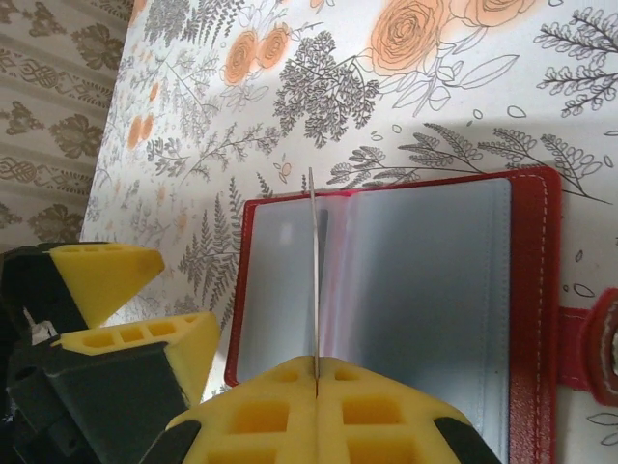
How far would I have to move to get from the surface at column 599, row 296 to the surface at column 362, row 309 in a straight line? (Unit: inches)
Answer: Close to 3.0 inches.
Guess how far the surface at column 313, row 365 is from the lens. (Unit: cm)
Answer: The depth is 8.4 centimetres.
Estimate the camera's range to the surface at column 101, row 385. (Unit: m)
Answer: The surface at column 101, row 385 sits about 0.128 metres away.
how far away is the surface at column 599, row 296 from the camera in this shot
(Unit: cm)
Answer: I'd say 10.1 centimetres.
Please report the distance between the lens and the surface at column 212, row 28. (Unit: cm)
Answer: The surface at column 212, row 28 sits about 31.6 centimetres away.
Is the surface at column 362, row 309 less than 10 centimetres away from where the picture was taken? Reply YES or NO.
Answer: NO
